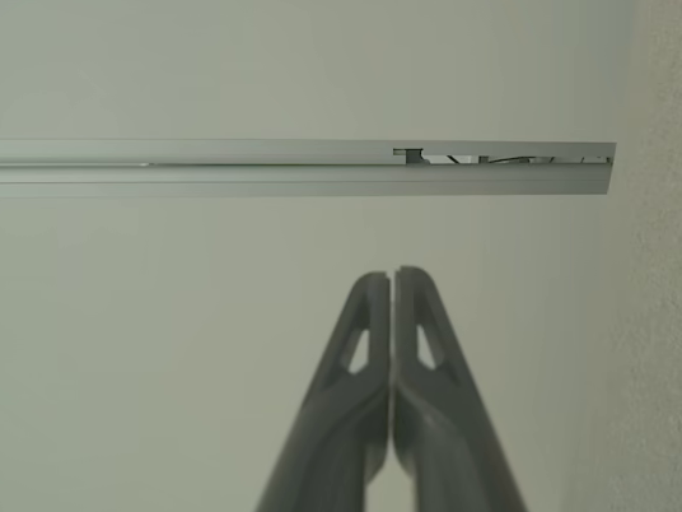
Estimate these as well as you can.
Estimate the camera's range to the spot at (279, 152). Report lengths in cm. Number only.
73.0
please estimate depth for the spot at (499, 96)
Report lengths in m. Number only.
0.679
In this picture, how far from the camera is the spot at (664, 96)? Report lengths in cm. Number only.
30.8
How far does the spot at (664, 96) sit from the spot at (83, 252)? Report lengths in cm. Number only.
70.4
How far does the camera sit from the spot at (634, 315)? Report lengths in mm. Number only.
336
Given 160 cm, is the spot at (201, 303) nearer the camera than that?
Yes.
